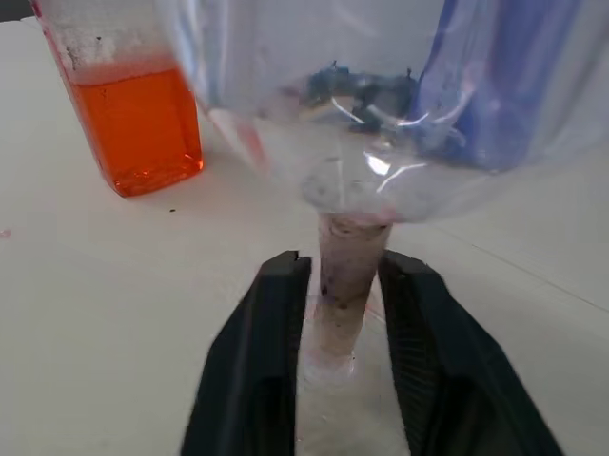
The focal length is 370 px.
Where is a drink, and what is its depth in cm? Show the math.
Position in the image: (140, 123)
Edge pixels: (126, 79), (162, 186)
Apparent size = sqrt((162 - 126)^2 + (186 - 79)^2) = 113 px
Real size: about 6.1 cm
Distance = focal length * real size / apparent size = 370 * 6.1 / 113 = 20.0 cm
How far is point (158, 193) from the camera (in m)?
0.218
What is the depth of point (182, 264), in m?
0.176
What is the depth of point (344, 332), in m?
0.101
